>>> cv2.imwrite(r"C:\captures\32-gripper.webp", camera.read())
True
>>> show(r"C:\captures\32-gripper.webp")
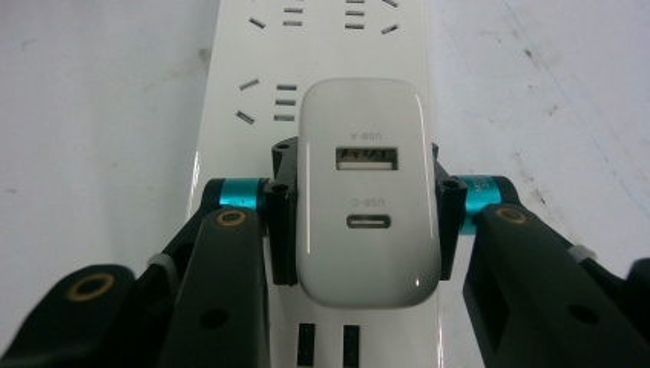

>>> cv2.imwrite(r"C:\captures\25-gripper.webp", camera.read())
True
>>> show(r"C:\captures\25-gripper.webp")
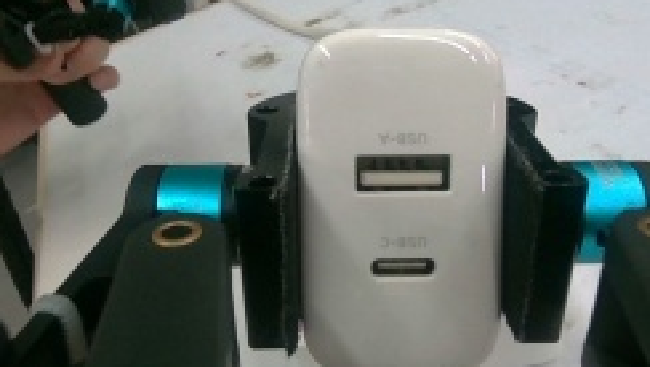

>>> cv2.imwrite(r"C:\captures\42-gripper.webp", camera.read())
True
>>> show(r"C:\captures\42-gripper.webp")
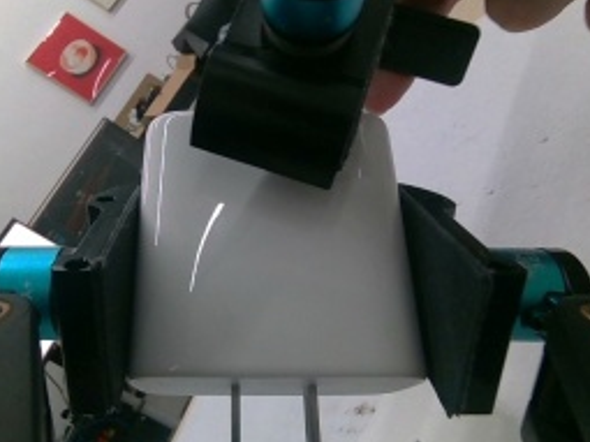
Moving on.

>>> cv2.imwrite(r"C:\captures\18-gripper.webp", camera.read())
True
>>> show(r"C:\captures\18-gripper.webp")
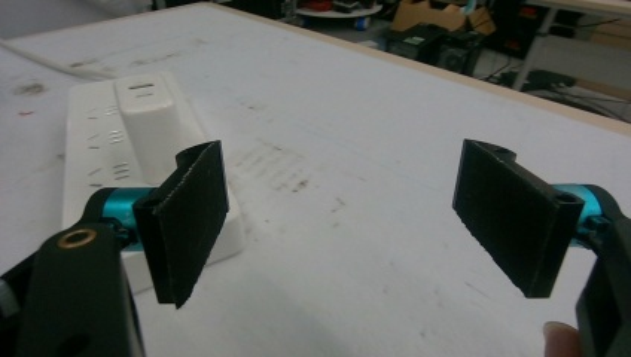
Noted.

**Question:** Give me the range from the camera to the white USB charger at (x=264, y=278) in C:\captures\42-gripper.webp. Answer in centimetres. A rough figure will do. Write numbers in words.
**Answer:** Eight centimetres.

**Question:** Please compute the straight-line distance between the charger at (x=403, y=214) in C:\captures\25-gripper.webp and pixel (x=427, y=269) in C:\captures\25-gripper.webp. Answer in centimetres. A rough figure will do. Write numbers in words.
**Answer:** One centimetre.

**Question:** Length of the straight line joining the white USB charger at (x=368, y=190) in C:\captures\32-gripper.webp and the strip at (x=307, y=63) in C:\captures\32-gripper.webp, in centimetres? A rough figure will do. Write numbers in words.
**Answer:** Seven centimetres.

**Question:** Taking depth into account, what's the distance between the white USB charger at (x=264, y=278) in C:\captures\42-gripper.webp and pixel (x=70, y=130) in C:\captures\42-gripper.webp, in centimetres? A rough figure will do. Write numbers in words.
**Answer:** Three hundred thirty-one centimetres.

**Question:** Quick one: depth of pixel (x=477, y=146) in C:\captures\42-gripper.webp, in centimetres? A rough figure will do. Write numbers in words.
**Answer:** Thirty centimetres.

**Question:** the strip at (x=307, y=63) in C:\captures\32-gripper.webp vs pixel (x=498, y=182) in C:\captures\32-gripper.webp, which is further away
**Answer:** The strip at (x=307, y=63) in C:\captures\32-gripper.webp.

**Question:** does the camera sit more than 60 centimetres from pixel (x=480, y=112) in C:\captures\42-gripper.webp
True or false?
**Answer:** False.

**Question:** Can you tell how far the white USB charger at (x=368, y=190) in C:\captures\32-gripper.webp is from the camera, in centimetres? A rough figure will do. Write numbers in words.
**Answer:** Eight centimetres.

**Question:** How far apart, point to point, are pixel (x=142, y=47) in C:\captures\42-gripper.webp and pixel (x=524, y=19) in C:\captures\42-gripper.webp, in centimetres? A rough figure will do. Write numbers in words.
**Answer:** Three hundred fifty centimetres.

